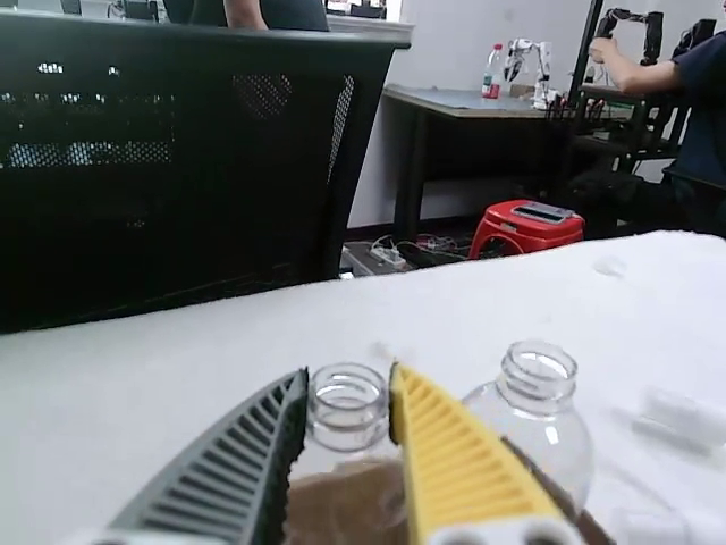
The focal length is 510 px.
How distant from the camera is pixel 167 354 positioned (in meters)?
0.31

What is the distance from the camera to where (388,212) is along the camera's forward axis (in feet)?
7.15

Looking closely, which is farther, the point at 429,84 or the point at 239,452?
the point at 429,84

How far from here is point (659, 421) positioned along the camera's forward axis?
27.4cm

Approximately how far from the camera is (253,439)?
0.10 meters

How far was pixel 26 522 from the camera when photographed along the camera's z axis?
205 mm

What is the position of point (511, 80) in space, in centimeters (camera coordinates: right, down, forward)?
(58.3, -77.1, 204.7)

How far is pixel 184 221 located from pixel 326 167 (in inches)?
5.87

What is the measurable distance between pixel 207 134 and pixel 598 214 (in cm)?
148.7

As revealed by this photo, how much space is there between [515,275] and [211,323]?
0.25m

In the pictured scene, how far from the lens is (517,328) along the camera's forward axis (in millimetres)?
364

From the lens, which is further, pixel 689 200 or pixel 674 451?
pixel 689 200

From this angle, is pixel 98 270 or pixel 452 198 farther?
pixel 452 198

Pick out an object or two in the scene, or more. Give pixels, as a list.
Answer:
- clear bottle [347, 400]

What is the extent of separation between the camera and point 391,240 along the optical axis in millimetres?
2137

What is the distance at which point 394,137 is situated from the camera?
204.8cm

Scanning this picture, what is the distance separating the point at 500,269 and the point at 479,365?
0.15 metres

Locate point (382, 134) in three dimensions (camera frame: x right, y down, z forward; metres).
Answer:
(0.071, -0.550, 2.025)
